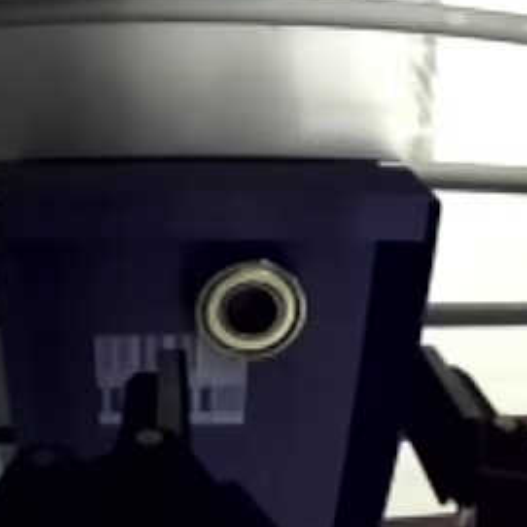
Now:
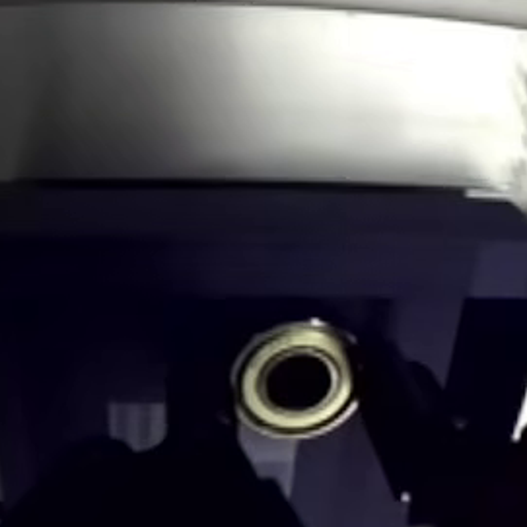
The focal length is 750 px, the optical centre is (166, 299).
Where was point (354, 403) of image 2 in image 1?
[296, 329]
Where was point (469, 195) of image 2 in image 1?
[380, 164]
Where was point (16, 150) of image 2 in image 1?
[22, 136]
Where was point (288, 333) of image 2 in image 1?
[241, 271]
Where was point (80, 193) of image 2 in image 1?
[71, 168]
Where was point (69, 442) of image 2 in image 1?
[64, 369]
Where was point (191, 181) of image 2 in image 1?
[156, 158]
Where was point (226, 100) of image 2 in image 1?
[181, 95]
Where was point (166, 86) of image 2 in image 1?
[135, 86]
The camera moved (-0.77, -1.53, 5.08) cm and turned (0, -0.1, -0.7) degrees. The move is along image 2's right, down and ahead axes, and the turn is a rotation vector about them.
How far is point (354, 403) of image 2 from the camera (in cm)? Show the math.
Match in image 1: (296, 329)
Lens distortion: too large to triangulate
Depth by eye ~ 17.9 cm
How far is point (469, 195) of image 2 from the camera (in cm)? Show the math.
Match in image 1: (380, 164)
Lens distortion: too large to triangulate
Depth by eye ~ 17.0 cm
